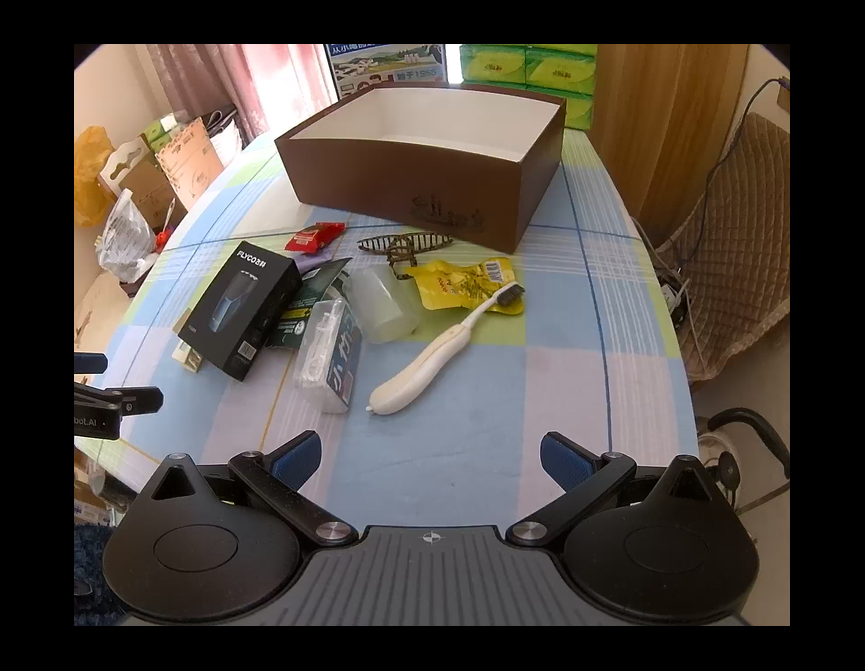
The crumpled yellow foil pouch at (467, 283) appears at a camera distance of 0.316 metres.
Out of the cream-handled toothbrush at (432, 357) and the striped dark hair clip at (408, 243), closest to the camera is the cream-handled toothbrush.
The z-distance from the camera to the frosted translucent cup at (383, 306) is 0.298 metres.
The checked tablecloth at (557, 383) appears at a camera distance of 0.274 metres.
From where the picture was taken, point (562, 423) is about 0.256 metres away.
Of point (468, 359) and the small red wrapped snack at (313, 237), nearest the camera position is point (468, 359).
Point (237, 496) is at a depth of 0.075 metres.
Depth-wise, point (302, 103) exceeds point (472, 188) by 0.939 metres.
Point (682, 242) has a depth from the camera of 0.705 metres.
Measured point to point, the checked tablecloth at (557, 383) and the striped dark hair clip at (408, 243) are 0.217 metres apart.
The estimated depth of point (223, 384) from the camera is 0.308 metres.
